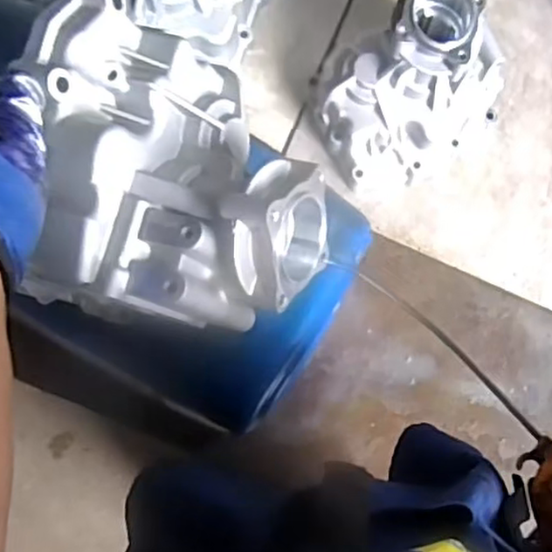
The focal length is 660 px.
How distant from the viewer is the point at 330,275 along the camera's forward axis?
0.681 metres

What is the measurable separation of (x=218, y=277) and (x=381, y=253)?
1.345 ft

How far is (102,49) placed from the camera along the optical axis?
54.6 cm

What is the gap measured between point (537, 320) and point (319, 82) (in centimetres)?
43.6

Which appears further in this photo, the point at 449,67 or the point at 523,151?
the point at 523,151

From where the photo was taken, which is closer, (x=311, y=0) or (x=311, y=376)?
(x=311, y=376)

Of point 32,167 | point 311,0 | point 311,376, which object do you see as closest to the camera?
point 32,167

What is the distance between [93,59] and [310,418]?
0.510 meters

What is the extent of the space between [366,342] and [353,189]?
0.686 feet

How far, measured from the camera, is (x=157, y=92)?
0.541 m

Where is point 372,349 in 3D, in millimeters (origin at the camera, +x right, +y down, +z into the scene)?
(134, 102, 901)

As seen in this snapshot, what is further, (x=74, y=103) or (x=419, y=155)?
(x=419, y=155)

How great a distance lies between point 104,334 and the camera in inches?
26.34

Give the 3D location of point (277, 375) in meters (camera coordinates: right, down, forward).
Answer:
(0.003, 0.099, 0.659)

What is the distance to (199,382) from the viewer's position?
0.677 metres

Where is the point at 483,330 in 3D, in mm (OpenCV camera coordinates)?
(294, 76, 901)

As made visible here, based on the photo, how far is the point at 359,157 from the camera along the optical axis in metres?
0.893

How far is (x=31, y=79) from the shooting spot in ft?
1.675

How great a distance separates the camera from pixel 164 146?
1.821 feet

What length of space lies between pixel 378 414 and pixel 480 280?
0.787 ft

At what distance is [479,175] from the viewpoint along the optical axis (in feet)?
3.056

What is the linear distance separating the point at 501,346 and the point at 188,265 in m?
0.547

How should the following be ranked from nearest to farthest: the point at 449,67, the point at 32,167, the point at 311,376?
the point at 32,167, the point at 449,67, the point at 311,376
